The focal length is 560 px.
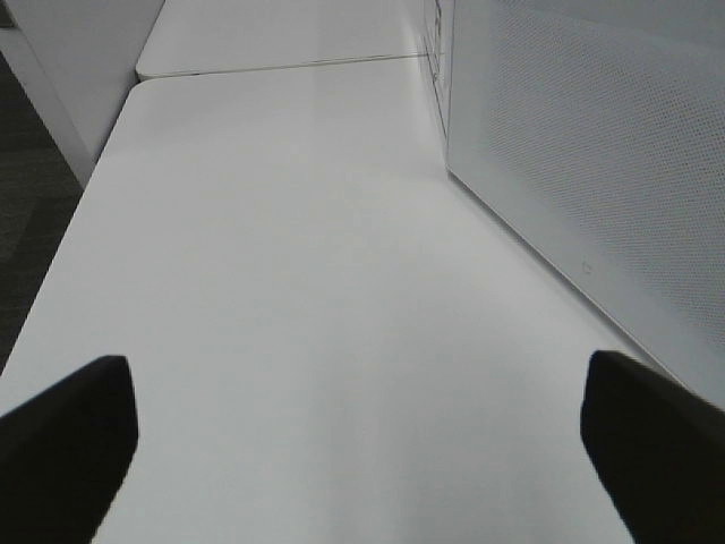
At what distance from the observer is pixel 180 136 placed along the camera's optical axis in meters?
0.617

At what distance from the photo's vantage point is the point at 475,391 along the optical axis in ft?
1.266

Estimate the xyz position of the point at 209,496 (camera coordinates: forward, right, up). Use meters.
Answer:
(0.354, -0.095, -0.156)

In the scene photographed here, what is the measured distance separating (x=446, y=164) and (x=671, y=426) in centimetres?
45.4

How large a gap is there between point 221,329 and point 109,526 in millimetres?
149

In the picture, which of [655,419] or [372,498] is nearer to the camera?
[655,419]

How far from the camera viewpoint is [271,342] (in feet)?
1.399

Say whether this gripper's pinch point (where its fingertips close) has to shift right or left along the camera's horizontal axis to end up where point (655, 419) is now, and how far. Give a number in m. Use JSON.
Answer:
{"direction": "right", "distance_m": 0.050}

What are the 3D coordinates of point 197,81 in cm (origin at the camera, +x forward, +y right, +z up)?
(69.2, -20.0, 20.4)

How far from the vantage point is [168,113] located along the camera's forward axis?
0.650m

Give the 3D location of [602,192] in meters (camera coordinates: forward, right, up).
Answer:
(0.356, 0.153, 0.035)

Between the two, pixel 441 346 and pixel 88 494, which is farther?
pixel 441 346

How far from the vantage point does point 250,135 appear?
60.7 centimetres

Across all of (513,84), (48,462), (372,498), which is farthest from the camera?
(513,84)

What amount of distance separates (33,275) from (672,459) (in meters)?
1.576

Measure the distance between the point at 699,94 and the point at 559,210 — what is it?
14.4 centimetres

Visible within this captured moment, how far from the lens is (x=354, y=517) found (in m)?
0.338

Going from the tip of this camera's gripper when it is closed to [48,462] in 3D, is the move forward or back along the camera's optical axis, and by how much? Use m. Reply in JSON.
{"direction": "back", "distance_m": 0.032}

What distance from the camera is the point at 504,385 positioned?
387 millimetres

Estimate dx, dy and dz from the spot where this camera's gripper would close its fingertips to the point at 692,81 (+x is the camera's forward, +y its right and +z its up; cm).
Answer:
(15.0, 15.9, 11.1)

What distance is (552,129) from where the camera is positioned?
1.229 ft

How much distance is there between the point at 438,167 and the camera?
1.792ft

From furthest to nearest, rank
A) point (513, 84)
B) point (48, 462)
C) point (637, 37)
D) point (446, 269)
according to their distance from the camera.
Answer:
point (446, 269) > point (513, 84) > point (637, 37) > point (48, 462)

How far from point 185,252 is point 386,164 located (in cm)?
20.9

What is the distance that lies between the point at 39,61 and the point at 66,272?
0.199m

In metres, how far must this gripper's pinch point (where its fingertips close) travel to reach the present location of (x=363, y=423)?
0.271

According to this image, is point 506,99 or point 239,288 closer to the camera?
point 506,99
